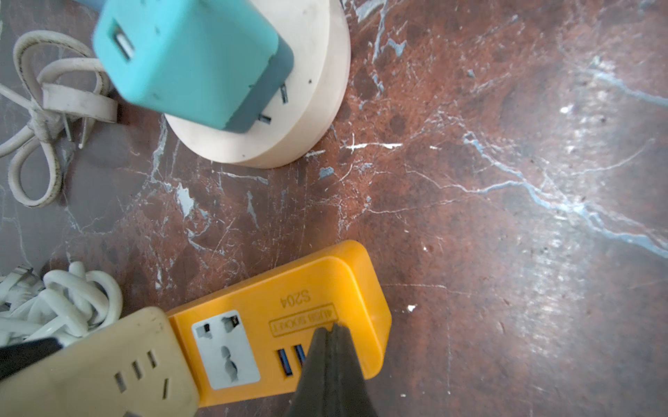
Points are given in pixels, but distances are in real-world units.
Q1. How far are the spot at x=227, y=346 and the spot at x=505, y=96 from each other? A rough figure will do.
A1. About 16 cm.

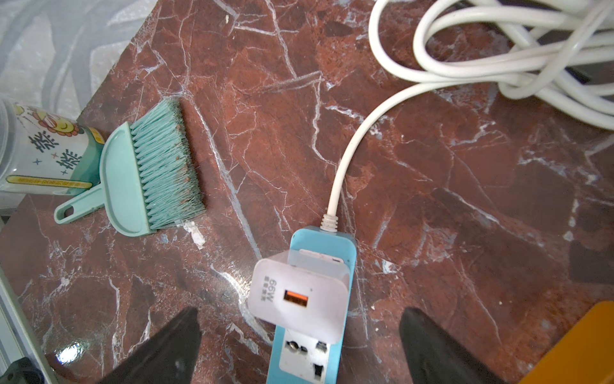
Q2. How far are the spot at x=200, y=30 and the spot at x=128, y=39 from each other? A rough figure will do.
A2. About 10 cm.

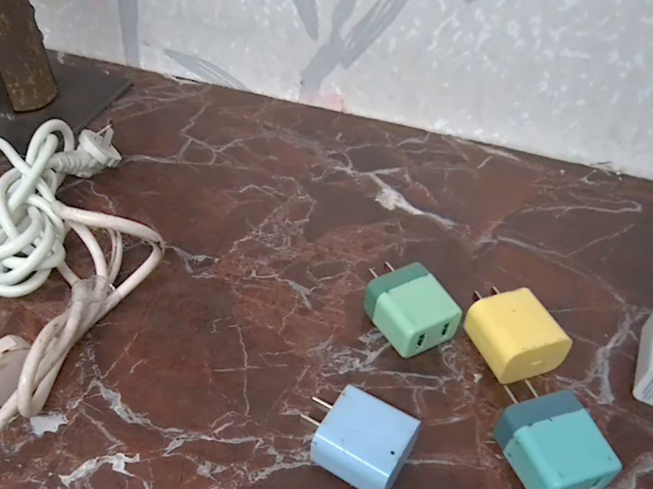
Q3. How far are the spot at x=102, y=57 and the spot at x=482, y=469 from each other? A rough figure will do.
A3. About 58 cm.

